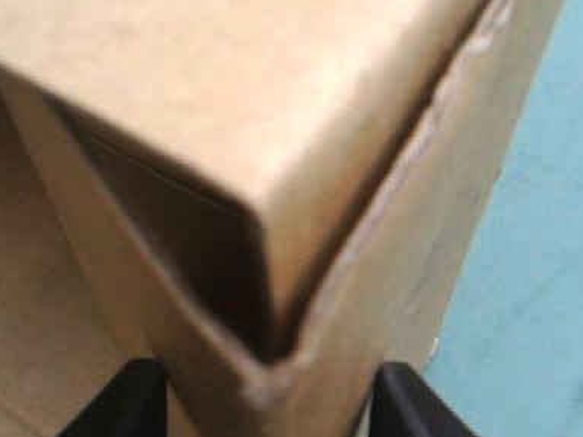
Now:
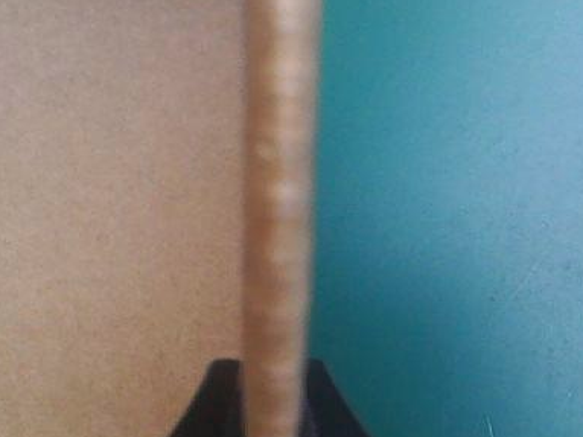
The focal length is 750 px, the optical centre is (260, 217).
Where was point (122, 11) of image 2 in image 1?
out of view
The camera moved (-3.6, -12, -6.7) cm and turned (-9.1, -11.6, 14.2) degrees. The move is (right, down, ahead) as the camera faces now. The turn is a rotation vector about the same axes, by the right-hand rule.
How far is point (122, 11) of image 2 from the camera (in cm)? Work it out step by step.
Match in image 1: out of view, so can't triangulate
Depth by eye ≈ 16.6 cm
